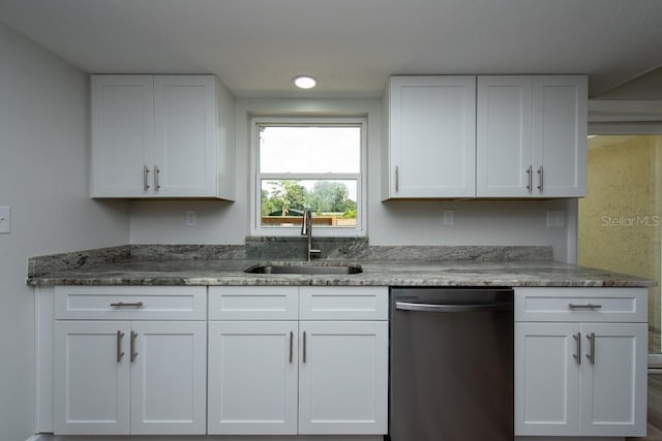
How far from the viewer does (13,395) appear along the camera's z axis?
163 centimetres

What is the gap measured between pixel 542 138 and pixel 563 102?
0.86 feet

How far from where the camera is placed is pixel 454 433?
1.68 metres

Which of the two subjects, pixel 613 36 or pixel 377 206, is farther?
pixel 377 206

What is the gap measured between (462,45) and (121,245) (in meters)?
2.58

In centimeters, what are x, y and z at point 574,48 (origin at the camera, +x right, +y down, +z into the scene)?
(132, -94, 181)

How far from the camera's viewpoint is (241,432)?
5.67 feet

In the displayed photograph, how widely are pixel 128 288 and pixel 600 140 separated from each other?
3544mm

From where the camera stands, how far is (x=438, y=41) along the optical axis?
1749 millimetres

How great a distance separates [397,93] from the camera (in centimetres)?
215

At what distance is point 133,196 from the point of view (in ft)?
7.12

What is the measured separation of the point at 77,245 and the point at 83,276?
15.1 inches

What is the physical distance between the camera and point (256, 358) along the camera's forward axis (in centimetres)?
174

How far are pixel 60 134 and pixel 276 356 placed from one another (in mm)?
1763

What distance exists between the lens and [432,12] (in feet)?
4.93

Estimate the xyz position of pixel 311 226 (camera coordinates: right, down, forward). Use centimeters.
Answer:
(-15, 5, 255)

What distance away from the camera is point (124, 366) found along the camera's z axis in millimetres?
1717

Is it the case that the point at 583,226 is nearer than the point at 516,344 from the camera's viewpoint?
No

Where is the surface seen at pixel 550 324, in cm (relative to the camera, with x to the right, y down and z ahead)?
(114, 54, 173)

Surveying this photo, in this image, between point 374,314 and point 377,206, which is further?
point 377,206

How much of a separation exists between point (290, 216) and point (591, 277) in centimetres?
195
